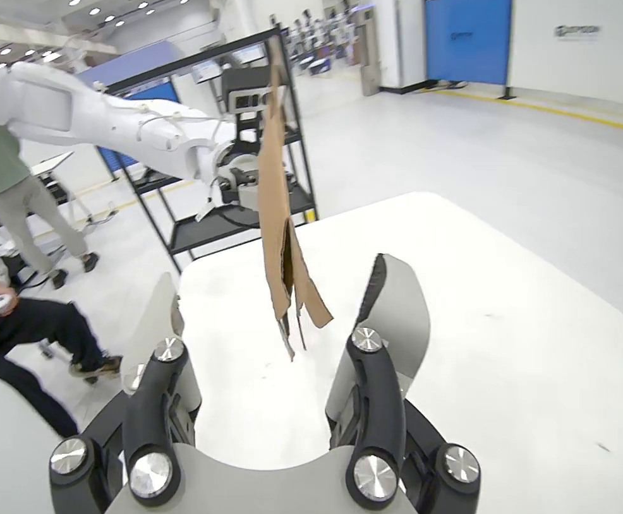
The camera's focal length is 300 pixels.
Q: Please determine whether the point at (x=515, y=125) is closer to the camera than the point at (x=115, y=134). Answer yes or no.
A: No.
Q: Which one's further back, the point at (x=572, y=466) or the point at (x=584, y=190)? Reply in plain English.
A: In this photo, of the point at (x=572, y=466) and the point at (x=584, y=190), the more distant one is the point at (x=584, y=190).
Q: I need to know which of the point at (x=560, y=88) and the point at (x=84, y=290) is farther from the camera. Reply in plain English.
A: Comparing how far the point at (x=560, y=88) and the point at (x=84, y=290) are from the camera, the farther is the point at (x=560, y=88).
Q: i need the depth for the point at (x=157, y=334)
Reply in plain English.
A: From the look of it, the point at (x=157, y=334) is 0.09 m from the camera.
